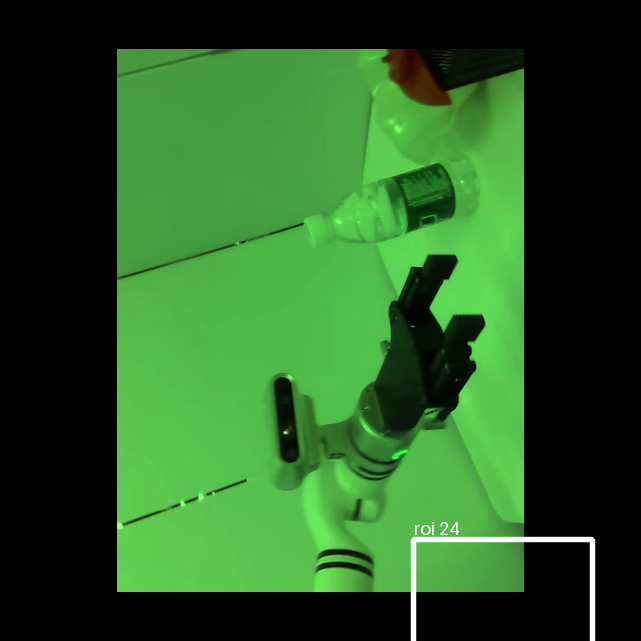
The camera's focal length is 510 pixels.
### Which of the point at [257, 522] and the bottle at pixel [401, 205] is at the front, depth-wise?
The bottle at pixel [401, 205].

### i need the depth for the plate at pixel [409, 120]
Approximately 557 millimeters.

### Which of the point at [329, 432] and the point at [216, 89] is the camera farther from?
The point at [216, 89].

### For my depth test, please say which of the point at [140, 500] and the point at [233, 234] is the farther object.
The point at [233, 234].

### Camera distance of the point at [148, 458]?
Approximately 833 millimeters.

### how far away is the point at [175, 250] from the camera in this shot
Approximately 914 millimeters.

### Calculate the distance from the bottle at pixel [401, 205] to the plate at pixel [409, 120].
Approximately 113 millimeters.

